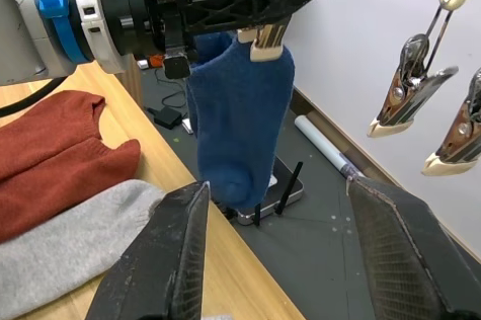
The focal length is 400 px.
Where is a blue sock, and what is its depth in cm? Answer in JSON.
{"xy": [238, 95], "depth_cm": 35.4}
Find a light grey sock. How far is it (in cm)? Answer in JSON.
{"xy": [15, 276], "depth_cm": 32.5}
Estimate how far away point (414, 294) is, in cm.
6.5
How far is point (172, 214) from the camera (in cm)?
8.0
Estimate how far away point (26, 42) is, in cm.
21.0
